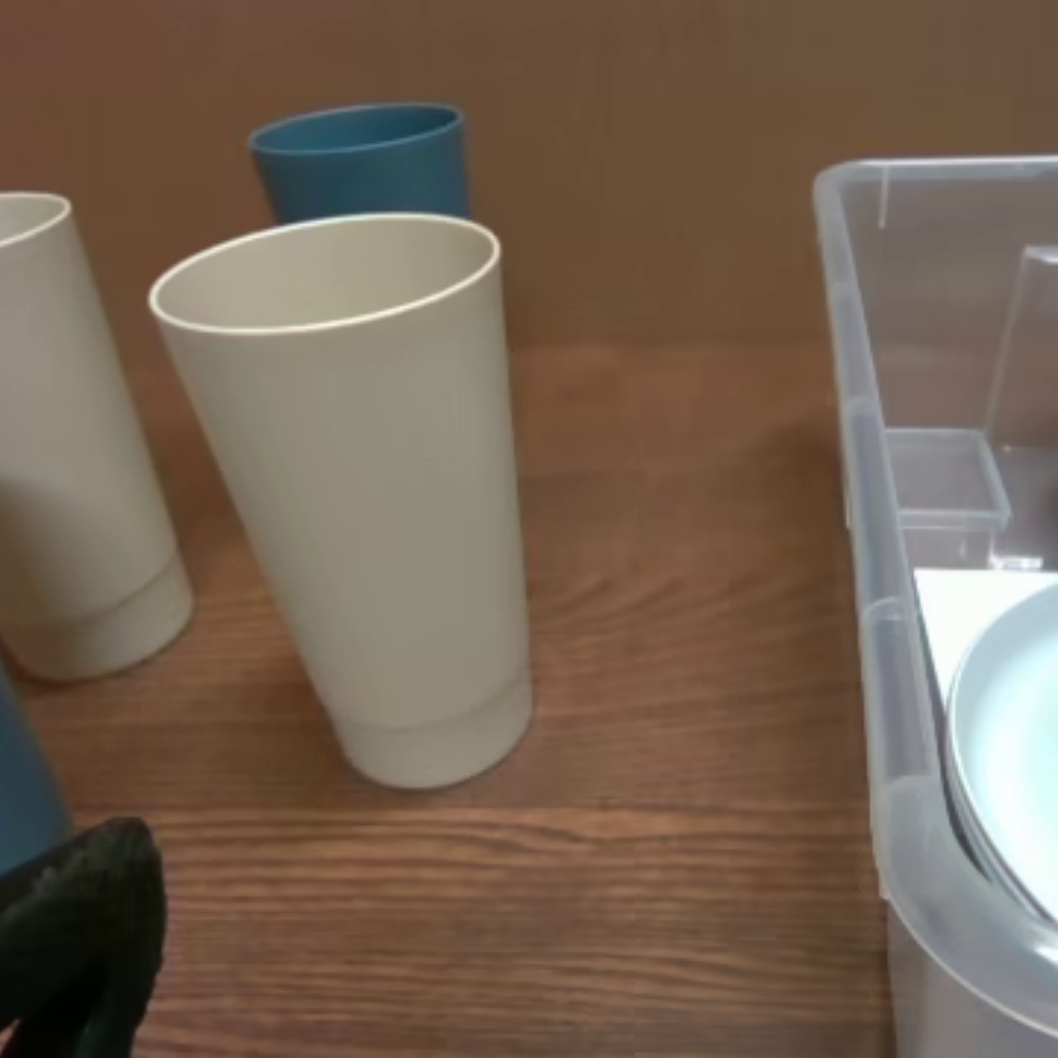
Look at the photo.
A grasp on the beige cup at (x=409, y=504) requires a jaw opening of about 3.0 inches.
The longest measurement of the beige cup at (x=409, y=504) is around 6.9 inches.
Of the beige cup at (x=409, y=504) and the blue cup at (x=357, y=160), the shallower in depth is the beige cup.
